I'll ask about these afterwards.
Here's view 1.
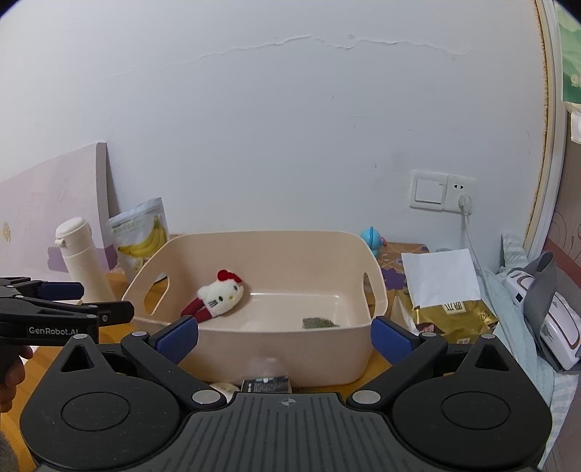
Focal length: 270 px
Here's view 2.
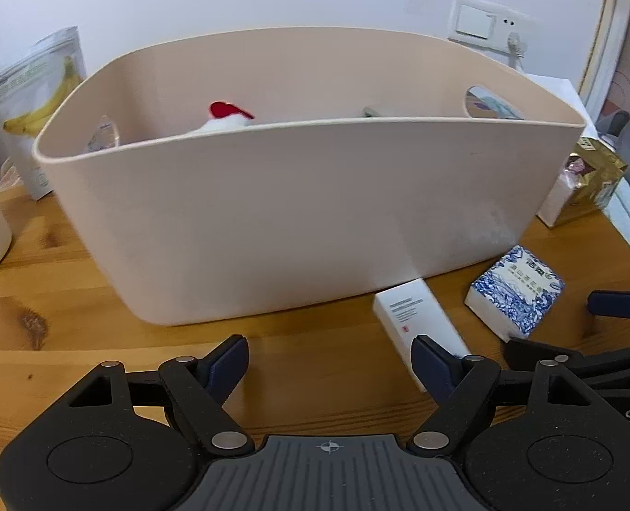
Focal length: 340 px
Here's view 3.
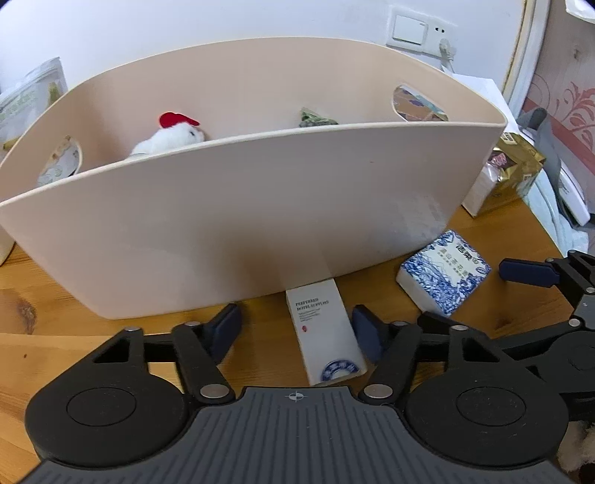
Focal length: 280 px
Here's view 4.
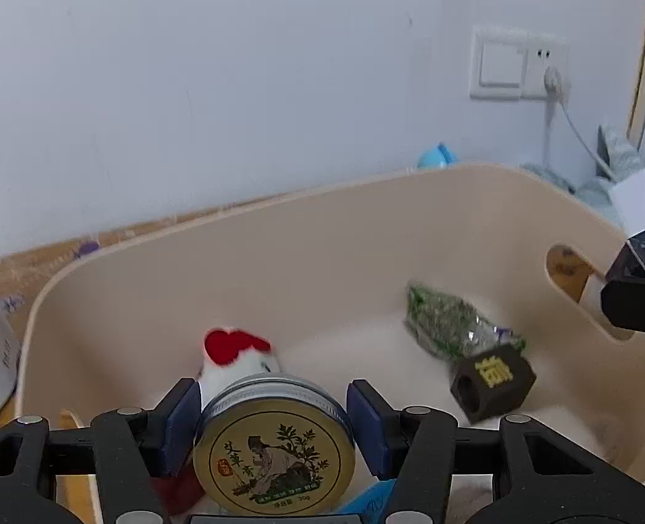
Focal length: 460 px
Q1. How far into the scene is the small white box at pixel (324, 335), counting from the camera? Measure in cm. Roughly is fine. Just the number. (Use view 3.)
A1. 14

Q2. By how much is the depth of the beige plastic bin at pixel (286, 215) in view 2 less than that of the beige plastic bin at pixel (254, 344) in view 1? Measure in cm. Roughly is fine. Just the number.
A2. 11

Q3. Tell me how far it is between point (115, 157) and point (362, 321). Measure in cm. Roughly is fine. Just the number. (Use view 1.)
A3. 71

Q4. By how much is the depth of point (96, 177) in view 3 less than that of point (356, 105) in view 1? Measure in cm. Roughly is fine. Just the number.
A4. 42

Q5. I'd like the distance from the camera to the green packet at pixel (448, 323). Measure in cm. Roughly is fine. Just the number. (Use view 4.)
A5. 29

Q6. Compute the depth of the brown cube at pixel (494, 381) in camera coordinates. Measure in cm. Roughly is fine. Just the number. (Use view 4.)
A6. 24

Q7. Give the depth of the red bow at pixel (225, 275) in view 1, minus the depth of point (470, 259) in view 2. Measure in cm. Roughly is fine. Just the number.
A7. 21

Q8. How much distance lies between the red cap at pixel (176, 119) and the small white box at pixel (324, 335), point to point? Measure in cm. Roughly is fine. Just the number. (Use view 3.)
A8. 21

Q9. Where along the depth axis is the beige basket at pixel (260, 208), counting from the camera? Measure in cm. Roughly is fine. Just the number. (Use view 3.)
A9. 10

